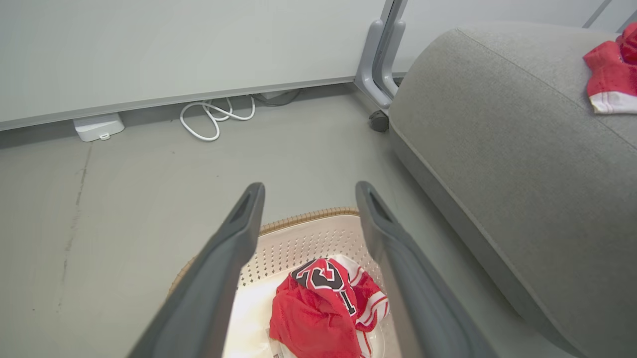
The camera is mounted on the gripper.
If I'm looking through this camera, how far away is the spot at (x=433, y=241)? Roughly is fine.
0.51 meters
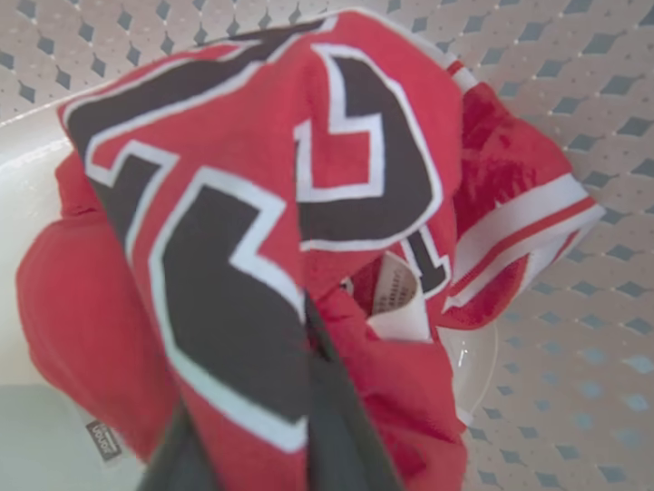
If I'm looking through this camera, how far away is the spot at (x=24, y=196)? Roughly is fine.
0.15 meters
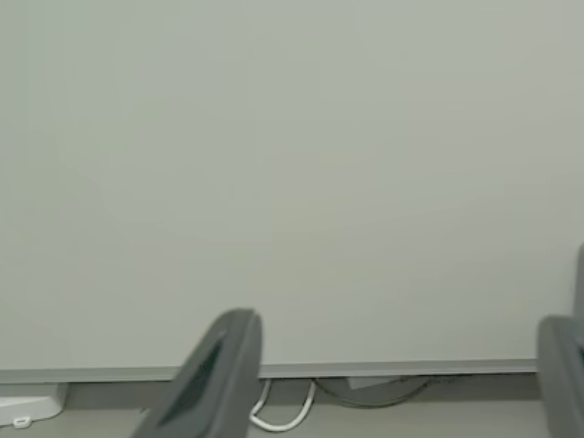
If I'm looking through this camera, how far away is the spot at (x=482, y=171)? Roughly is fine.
0.70 meters
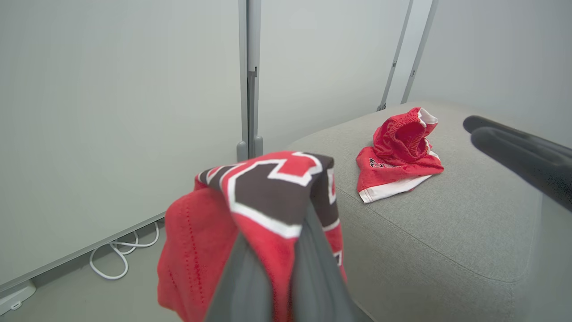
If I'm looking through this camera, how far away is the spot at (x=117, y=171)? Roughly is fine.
0.55 meters
